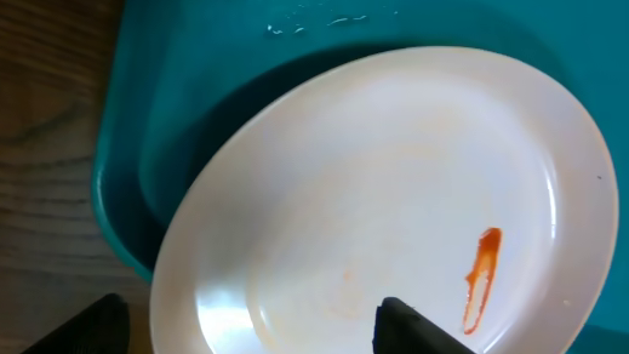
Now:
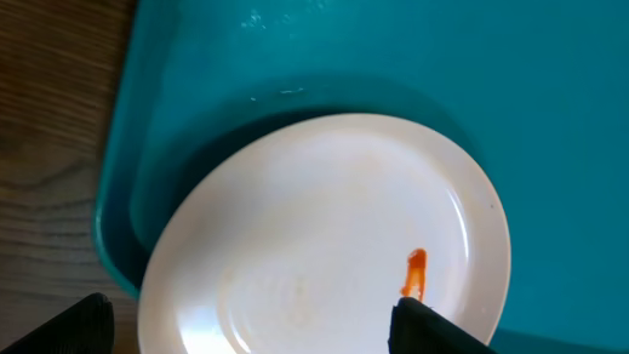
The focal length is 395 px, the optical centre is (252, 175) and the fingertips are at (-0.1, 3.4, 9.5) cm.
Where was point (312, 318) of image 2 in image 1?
[356, 308]
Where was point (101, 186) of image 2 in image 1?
[100, 145]
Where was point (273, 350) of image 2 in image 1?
[307, 342]
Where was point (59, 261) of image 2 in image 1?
[54, 233]
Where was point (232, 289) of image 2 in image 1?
[263, 272]
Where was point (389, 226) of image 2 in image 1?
[461, 199]
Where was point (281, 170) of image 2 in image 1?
[328, 127]
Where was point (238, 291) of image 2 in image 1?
[270, 275]
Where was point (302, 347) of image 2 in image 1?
[343, 339]
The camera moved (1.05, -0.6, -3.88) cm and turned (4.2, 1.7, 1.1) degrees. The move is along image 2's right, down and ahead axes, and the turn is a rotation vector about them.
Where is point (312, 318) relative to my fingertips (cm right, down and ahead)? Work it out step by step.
In image 1: (356, 308)
Lens distortion: small
Without the rotation = (356, 308) rotated by (-4.2, -1.7, -1.1) degrees = (349, 338)
Shift in x = 349 - 312 = 37 px
Pixels from centre = 349 - 252 = 97 px
Depth = (focal length * move right - pixels from centre * move ahead) / shift = (395 * 1.05 - 97 * (-3.88)) / 37 = (414.75 - (-376.36)) / 37 = 791.11 / 37 = 21.4 cm
Right of the camera = (x - centre x) * depth / focal length = (312 - 252) * 21.4 / 395 = 3.3 cm
Down from the camera = (y - centre y) * depth / focal length = (318 - 175) * 21.4 / 395 = 7.7 cm
From the fingertips = (right, down, depth) - fingertips = (3.3, 7.7, 21.4) - (-0.1, 3.4, 9.5) = (3.4, 4.3, 11.9) cm
If I closed now, would that point be between the fingertips? no
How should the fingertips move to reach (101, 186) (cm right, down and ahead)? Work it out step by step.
In image 1: (100, 145)
Lens distortion: small
Without the rotation = (100, 145) rotated by (-4.2, -1.7, -1.1) degrees = (87, 177)
Shift in x = 87 - 101 = -14 px
Pixels from centre = 87 - 252 = -165 px
Depth = (focal length * move right - pixels from centre * move ahead) / shift = (395 * 1.05 - (-165) * (-3.88)) / (-14) = (414.75 - 640.2) / (-14) = -225.45 / (-14) = 16.1 cm
Right of the camera = (x - centre x) * depth / focal length = (101 - 252) * 16.1 / 395 = -6.2 cm
Down from the camera = (y - centre y) * depth / focal length = (186 - 175) * 16.1 / 395 = 0.4 cm
From the fingertips = (right, down, depth) - fingertips = (-6.2, 0.4, 16.1) - (-0.1, 3.4, 9.5) = (-6.1, -3.0, 6.6) cm
If I closed now, would that point be between the fingertips? no
